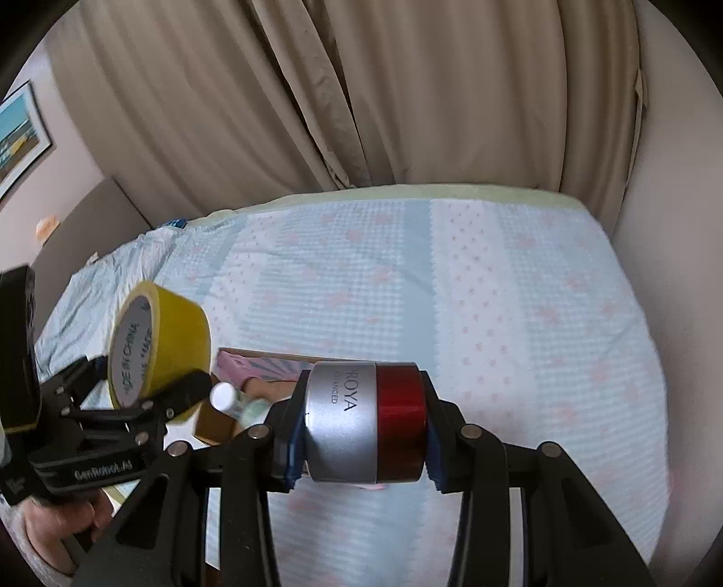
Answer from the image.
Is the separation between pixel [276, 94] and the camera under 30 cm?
nope
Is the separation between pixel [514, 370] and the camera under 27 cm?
nope
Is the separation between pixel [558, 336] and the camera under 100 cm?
yep
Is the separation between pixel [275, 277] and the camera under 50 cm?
nope
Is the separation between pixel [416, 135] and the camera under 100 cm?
yep
